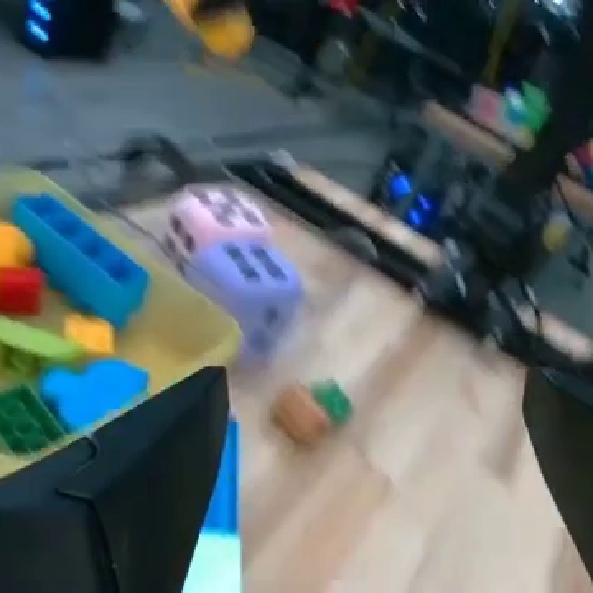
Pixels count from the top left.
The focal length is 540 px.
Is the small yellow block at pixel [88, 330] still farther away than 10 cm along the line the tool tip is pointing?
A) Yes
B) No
A)
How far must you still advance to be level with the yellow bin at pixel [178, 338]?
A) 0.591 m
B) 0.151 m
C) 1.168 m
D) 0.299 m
D)
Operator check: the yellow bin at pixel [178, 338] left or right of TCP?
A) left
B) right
A)
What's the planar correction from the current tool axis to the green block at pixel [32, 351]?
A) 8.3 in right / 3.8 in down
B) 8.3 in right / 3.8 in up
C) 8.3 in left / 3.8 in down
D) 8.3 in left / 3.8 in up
C)
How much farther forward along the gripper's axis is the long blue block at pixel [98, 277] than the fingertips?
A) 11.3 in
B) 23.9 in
A)
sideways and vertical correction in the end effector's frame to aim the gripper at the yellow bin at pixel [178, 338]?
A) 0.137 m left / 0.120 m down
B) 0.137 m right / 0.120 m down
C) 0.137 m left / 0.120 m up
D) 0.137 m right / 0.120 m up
A)
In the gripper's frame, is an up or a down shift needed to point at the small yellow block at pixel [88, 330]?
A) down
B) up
A)
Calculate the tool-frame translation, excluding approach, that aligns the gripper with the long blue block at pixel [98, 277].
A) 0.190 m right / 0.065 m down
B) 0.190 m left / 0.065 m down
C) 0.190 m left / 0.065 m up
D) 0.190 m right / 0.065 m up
B)
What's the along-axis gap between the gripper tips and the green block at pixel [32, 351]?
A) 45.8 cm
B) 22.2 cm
B)
